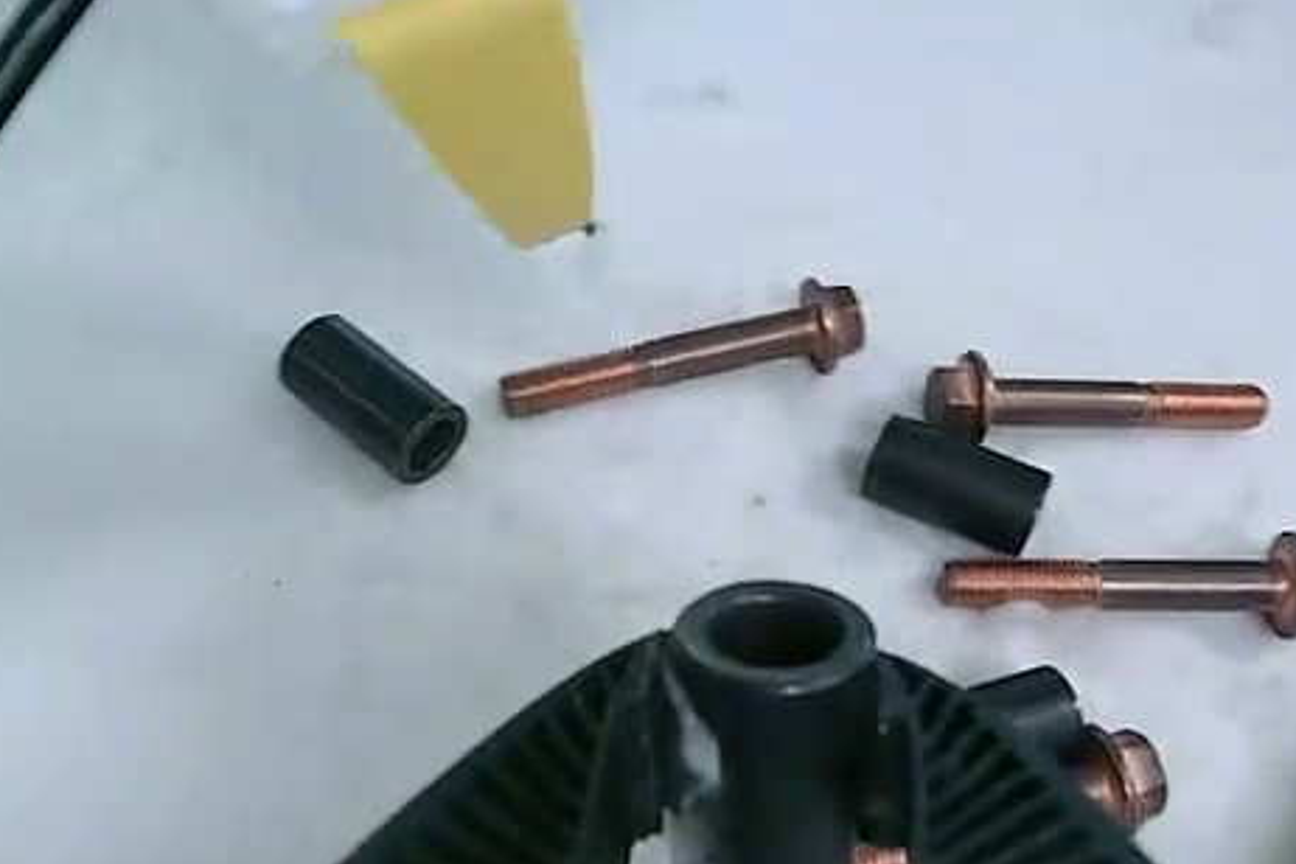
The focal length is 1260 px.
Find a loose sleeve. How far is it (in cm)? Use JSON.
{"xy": [957, 483], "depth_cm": 23.4}
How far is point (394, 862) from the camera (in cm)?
9.6
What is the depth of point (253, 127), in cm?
28.7
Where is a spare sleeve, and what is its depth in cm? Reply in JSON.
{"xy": [371, 396], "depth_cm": 22.9}
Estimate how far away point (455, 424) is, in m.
0.234
